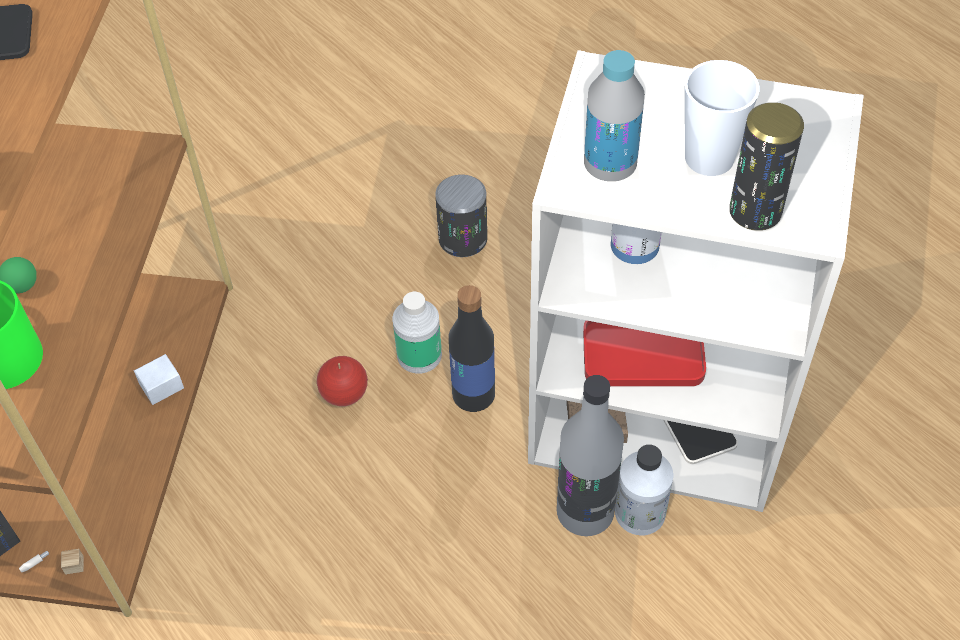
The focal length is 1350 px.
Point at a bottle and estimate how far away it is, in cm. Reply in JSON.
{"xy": [614, 119], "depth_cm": 131.6}
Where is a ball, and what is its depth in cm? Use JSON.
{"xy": [18, 274], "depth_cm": 155.4}
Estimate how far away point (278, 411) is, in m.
1.866
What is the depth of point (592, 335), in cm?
170.1
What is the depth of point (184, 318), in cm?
194.4
